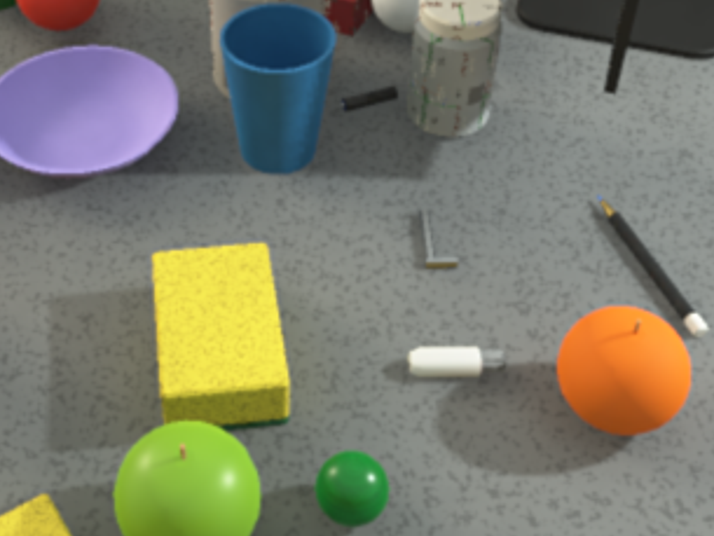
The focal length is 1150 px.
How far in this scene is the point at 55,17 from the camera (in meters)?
0.901

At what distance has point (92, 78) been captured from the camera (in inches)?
34.51

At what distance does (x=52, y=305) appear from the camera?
73.9cm

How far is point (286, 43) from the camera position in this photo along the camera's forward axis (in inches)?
32.16

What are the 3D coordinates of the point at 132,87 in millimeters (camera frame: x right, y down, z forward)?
(-173, -138, 871)

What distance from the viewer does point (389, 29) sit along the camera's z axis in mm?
955

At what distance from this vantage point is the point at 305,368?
28.20 inches

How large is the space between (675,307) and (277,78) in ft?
0.960

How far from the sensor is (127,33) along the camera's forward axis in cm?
93.7

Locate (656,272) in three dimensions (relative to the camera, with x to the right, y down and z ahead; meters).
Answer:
(0.193, 0.002, 0.772)

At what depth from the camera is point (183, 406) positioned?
657mm

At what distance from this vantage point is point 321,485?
24.74 inches

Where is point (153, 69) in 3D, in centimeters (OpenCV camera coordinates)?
(-15.5, -15.1, 86.2)
